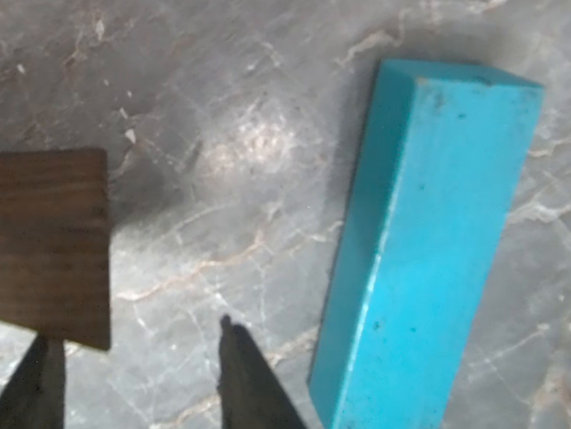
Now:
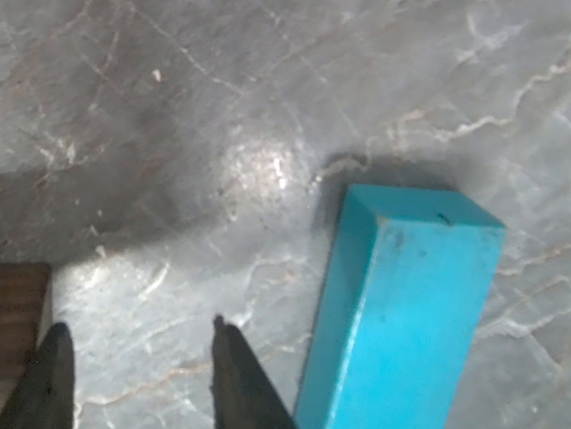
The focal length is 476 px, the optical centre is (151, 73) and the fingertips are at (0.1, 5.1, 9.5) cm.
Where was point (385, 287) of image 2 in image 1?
[424, 152]
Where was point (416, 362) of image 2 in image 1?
[453, 233]
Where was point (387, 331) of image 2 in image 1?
[425, 200]
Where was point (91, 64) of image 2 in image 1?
out of view
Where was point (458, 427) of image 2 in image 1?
[487, 318]
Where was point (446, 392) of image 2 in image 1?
[482, 266]
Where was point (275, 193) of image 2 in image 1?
[308, 71]
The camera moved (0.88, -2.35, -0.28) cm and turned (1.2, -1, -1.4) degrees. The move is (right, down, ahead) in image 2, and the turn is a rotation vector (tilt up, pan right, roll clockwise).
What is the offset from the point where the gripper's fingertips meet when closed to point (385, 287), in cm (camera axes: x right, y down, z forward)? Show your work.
In image 1: (424, 152)
Lens distortion: small
Corrected for the turn = (424, 152) rotated by (-1.2, 1, 1.4) degrees = (434, 170)
Shift in y = 170 - 287 = -117 px
Pixels from centre = 170 - 73 = 97 px
Depth = (focal length * move down - pixels from centre * move ahead) / shift = (476 * (-2.35) - 97 * (-0.28)) / (-117) = (-1118.6 - (-27.16)) / (-117) = -1091.44 / (-117) = 9.3 cm
Right of the camera ~ 4.6 cm
Down from the camera ~ 3.9 cm
Offset = (right, down, depth) - fingertips = (4.6, 3.9, 9.3) - (0.1, 5.1, 9.5) = (4.5, -1.2, -0.2) cm
Between the fingers? maybe
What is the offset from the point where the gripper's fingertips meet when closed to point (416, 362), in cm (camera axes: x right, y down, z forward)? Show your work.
In image 1: (453, 233)
Lens distortion: small
Corrected for the turn = (453, 233) rotated by (-1.2, 1, 1.4) degrees = (463, 254)
Shift in y = 254 - 362 = -108 px
Pixels from centre = 254 - 73 = 181 px
Depth = (focal length * move down - pixels from centre * move ahead) / shift = (476 * (-2.35) - 181 * (-0.28)) / (-108) = (-1118.6 - (-50.68)) / (-108) = -1067.92 / (-108) = 9.9 cm
Right of the camera ~ 5.6 cm
Down from the camera ~ 5.6 cm
Offset = (right, down, depth) - fingertips = (5.6, 5.6, 9.9) - (0.1, 5.1, 9.5) = (5.5, 0.5, 0.4) cm
Between the fingers? no
